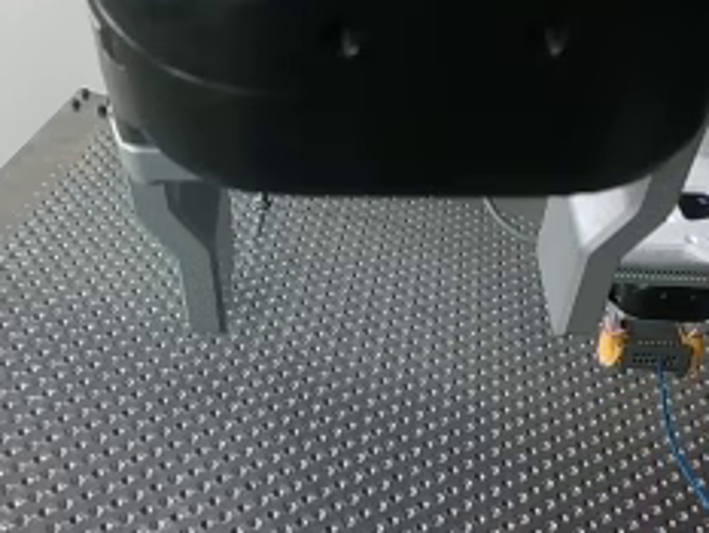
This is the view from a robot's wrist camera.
In this picture, how far from the camera is point column 28, row 494? Tell me briefly. Point column 28, row 494 sits 58.8 cm from the camera.
Give me the range from the camera to point column 540, row 281. Tell me briefly. The distance between the lens and point column 540, row 281 is 91.6 cm.
Next, the distance between point column 28, row 494 and point column 375, row 269. Tell me briefly. Point column 28, row 494 and point column 375, row 269 sit about 39.7 cm from each other.
Point column 470, row 504 closer than point column 34, row 120? yes
